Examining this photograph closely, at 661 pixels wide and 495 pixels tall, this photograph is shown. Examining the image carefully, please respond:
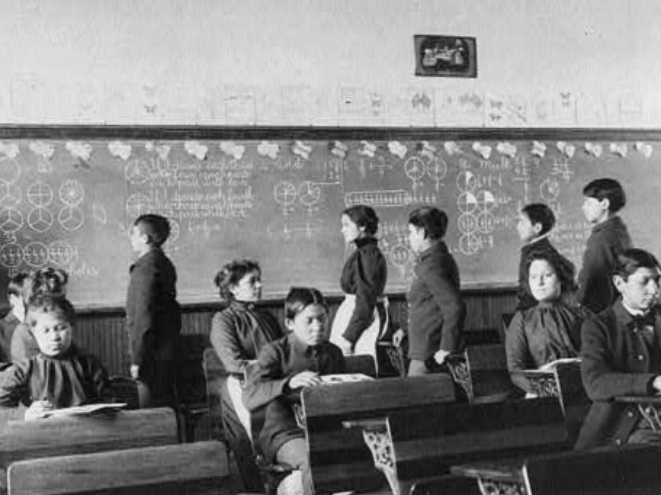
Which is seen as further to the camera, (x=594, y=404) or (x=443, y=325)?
(x=443, y=325)

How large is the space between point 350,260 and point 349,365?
4.03ft

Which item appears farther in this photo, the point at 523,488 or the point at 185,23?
the point at 185,23

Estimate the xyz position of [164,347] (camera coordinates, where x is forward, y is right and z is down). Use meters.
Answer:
(5.12, -0.82, 0.50)

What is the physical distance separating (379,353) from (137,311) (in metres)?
1.26

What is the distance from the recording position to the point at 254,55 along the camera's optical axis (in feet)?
19.4

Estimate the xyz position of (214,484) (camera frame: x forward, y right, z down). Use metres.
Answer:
(2.27, -0.26, 0.52)

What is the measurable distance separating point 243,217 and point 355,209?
32.9 inches

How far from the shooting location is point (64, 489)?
2226 mm

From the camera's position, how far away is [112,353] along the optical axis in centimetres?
546

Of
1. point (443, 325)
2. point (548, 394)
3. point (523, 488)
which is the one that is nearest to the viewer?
point (523, 488)

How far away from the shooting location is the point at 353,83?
6.11m

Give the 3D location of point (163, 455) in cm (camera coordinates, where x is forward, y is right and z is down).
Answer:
(226, -37, 46)

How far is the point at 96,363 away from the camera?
3.60 meters

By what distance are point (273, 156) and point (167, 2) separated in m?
1.04

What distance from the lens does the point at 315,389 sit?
3.18 metres

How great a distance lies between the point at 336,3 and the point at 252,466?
3.03m

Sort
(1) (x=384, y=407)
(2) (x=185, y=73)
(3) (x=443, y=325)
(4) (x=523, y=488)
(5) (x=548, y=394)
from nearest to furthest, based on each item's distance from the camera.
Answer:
(4) (x=523, y=488), (1) (x=384, y=407), (5) (x=548, y=394), (3) (x=443, y=325), (2) (x=185, y=73)

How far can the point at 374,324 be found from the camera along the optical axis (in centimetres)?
522

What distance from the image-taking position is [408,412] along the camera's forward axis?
274 centimetres

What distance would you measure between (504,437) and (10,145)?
3.50 meters

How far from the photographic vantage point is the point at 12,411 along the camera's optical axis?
3319 millimetres

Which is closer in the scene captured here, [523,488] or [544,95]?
[523,488]
